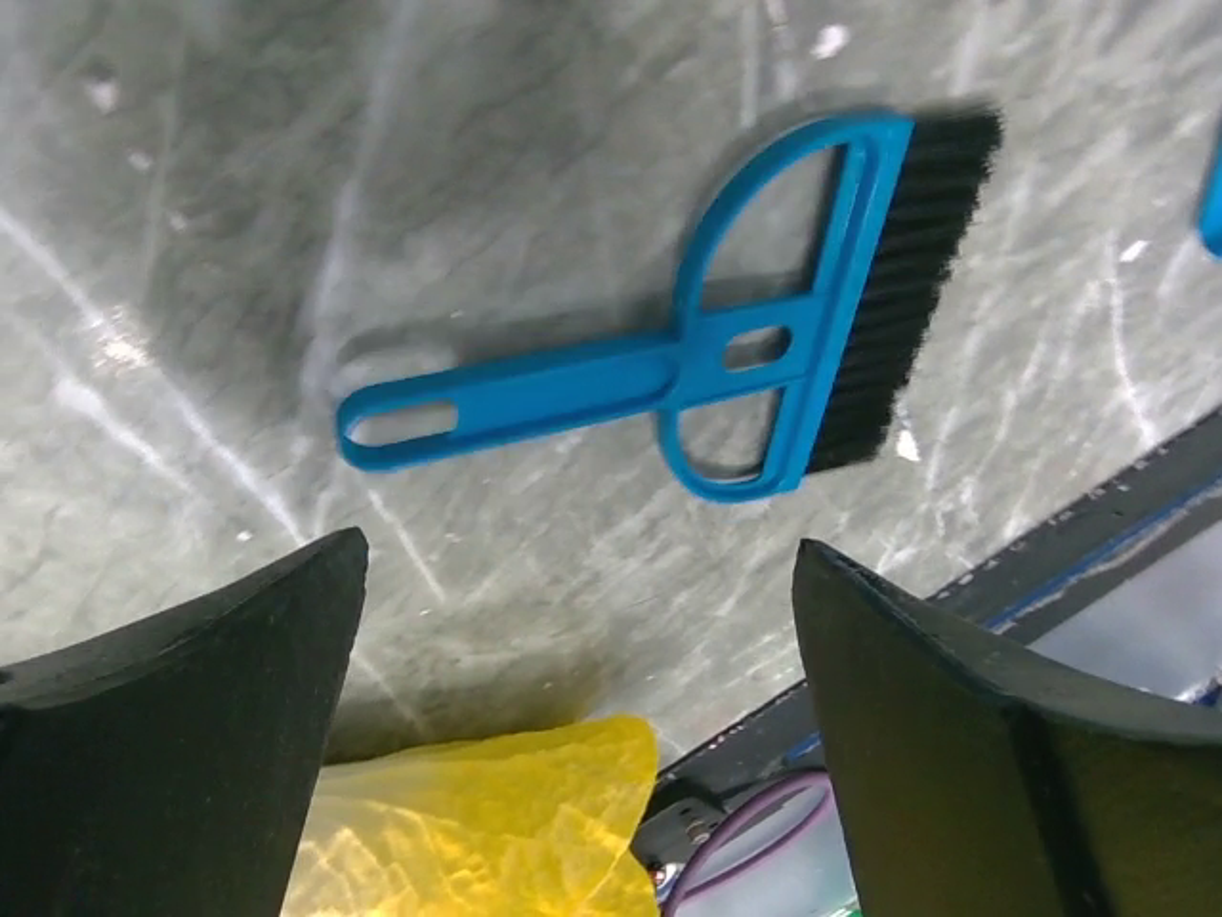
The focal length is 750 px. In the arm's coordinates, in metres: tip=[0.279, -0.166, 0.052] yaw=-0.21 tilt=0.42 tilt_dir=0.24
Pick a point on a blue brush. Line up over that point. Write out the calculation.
Blue brush: pixel (913, 172)
Spot straight below the gripper: (526, 443)
Error right in the image ≈ 0.096 m
Error up in the image ≈ 0.051 m
Image right, in the arm's axes = (cos(yaw), sin(yaw)) = (cos(-0.21), sin(-0.21)) = (0.978, -0.208)
Image up, in the arm's axes = (-sin(yaw), cos(yaw)) = (0.208, 0.978)
Move = error right × image right + error up × image up = 0.096 × (0.978, -0.208) + 0.051 × (0.208, 0.978) = (0.104, 0.030) m
New position = tip + move = (0.279, -0.166) + (0.104, 0.030) = (0.383, -0.136) m
Distance to move = √(0.104² + 0.030²) = 0.108 m
Lined up before moving (within 0.02 m)? 0.108 ≥ 0.02, so no
